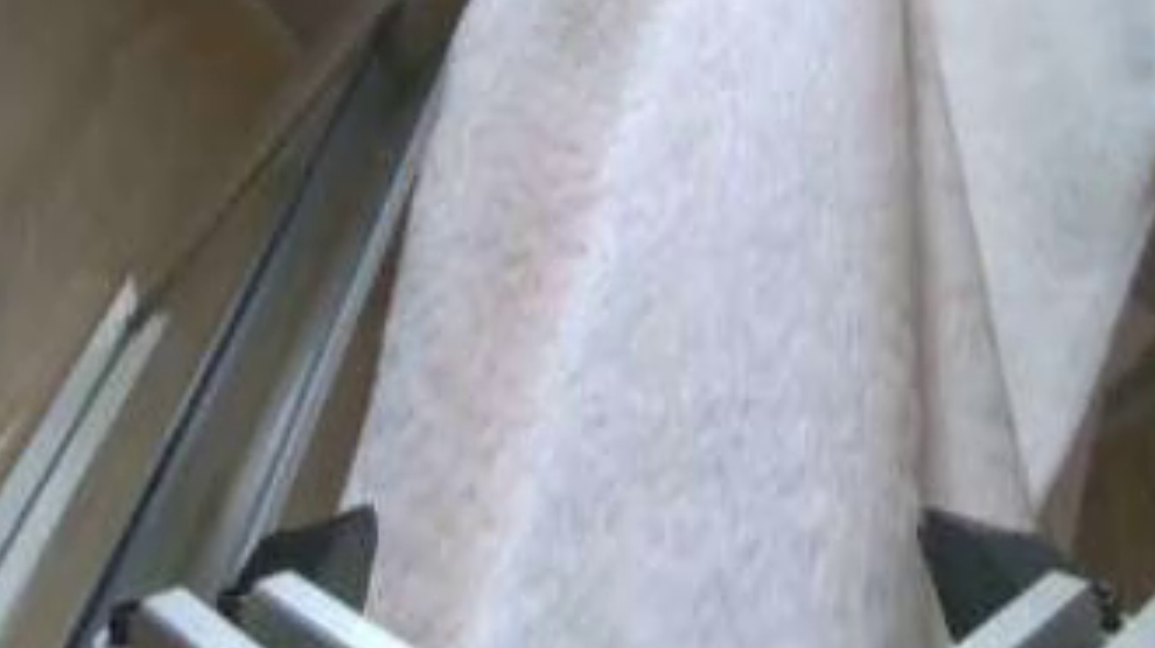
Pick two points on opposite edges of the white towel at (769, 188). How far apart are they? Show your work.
True span ≈ 23.2 cm
Opposite edges: (441, 106), (1130, 279)
Span in the image = √((1130 − 441)² + (279 − 106)²) = 710 px
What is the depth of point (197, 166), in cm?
112.9
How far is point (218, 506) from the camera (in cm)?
50.0
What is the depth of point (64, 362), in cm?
95.1
